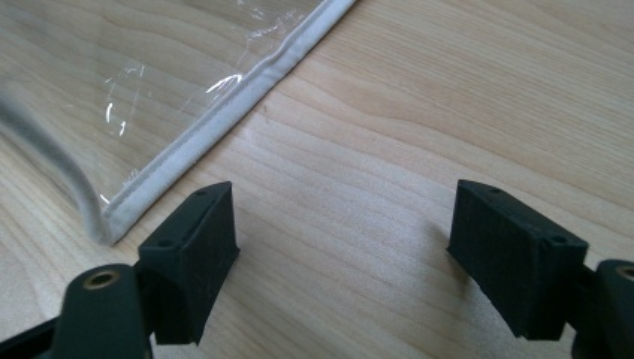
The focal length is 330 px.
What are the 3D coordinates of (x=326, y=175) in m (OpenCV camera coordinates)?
(0.004, -0.001, 0.129)

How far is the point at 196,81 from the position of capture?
0.151m

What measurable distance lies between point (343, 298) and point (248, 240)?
3.9 cm

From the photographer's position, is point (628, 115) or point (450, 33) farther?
point (450, 33)

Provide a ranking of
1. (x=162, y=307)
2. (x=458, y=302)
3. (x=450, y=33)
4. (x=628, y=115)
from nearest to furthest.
1. (x=162, y=307)
2. (x=458, y=302)
3. (x=628, y=115)
4. (x=450, y=33)

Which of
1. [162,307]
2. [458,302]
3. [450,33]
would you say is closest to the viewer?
[162,307]

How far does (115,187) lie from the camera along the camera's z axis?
12.9cm

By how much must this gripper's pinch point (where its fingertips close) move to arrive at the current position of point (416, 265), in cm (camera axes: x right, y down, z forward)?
(2.6, 2.3, 0.0)

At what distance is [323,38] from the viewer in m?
0.162

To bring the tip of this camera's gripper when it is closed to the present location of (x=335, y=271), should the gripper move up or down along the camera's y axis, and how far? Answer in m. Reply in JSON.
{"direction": "down", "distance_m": 0.026}

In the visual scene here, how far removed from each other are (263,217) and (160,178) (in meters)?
0.043

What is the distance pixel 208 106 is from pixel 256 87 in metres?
0.023

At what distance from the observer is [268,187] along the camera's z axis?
127 millimetres

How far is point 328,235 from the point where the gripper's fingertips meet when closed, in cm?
1.6

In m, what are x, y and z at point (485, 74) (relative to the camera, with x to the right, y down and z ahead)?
(0.078, -0.049, 0.149)

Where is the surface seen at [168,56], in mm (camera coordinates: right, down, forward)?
(-73, -61, 159)

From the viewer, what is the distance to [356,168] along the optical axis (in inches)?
5.11

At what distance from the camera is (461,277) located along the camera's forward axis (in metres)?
0.110

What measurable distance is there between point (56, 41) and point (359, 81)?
158mm

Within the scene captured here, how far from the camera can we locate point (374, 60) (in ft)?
0.509

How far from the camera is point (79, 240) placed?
0.394ft

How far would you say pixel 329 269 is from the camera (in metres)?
0.113

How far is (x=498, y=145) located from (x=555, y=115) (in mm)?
31

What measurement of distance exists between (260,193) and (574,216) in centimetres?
11.5

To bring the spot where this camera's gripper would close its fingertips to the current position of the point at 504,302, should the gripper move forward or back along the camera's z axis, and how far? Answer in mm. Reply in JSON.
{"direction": "back", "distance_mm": 40}

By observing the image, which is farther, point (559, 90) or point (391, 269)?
point (559, 90)

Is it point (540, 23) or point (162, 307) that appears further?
point (540, 23)
